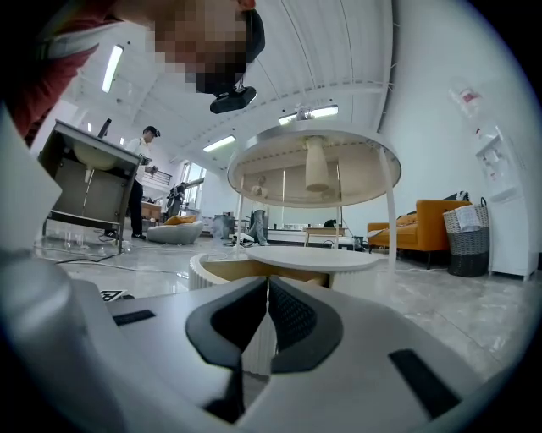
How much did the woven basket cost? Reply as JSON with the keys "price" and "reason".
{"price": null, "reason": "The photo doesn't show what the basket cost, so I can't tell."}
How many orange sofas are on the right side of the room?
One orange sofa.
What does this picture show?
It is a fisheye view past a gripper's jaws into a bright white room with round tables, an orange sofa, a woven basket, a sink unit and people wearing dark caps or headgear.
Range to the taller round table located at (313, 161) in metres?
0.29
